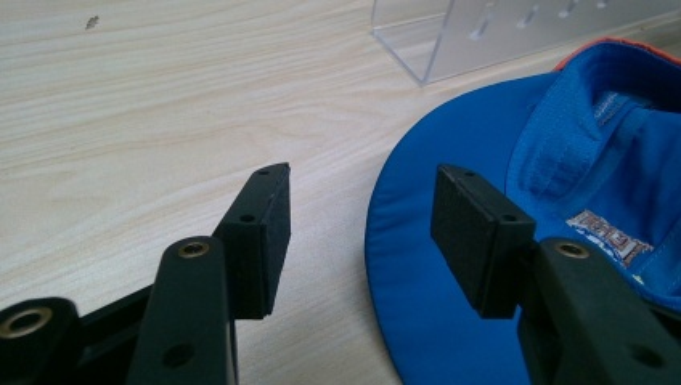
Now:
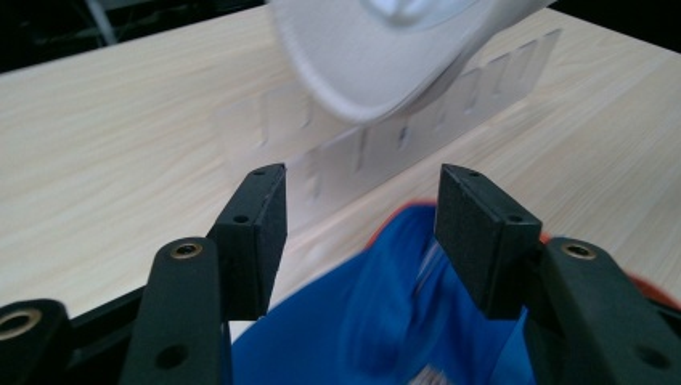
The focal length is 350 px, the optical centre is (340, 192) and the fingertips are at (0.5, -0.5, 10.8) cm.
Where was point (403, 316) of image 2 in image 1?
[593, 140]
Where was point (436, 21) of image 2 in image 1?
out of view
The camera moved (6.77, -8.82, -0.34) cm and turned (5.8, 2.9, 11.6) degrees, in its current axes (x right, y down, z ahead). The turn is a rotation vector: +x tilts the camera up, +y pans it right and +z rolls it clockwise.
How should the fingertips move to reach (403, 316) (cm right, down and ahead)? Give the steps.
In image 1: (593, 140)
Lens distortion: small
Without the rotation = (593, 140) rotated by (-5.8, -2.9, -11.6) degrees = (552, 131)
Parallax in y = 131 - 316 = -185 px
Pixels from centre = 131 - 192 = -61 px
Depth = (focal length × move down - pixels from centre × move ahead) / parallax = (350 × (-8.82) - (-61) × (-0.34)) / (-185) = (-3087 - 20.74) / (-185) = -3107.74 / (-185) = 16.8 cm
Right of the camera = (x - centre x) × depth / focal length = (403 - 340) × 16.8 / 350 = 3.0 cm
Down from the camera = (y - centre y) × depth / focal length = (316 - 192) × 16.8 / 350 = 6.0 cm
From the fingertips = (right, down, depth) - fingertips = (3.0, 6.0, 16.8) - (0.5, -0.5, 10.8) = (2.5, 6.5, 6.0) cm
Would closing now pinch that exact spot? no
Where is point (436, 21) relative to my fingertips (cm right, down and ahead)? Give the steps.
In image 1: out of view, so can't triangulate
Estimated depth ≈ 18.6 cm
Right of the camera = (x - centre x) × depth / focal length = (436 - 340) × 18.6 / 350 = 5.1 cm
Down from the camera = (y - centre y) × depth / focal length = (21 - 192) × 18.6 / 350 = -9.1 cm
From the fingertips = (right, down, depth) - fingertips = (5.1, -9.1, 18.6) - (0.5, -0.5, 10.8) = (4.6, -8.6, 7.8) cm
Would closing now pinch that exact spot? no
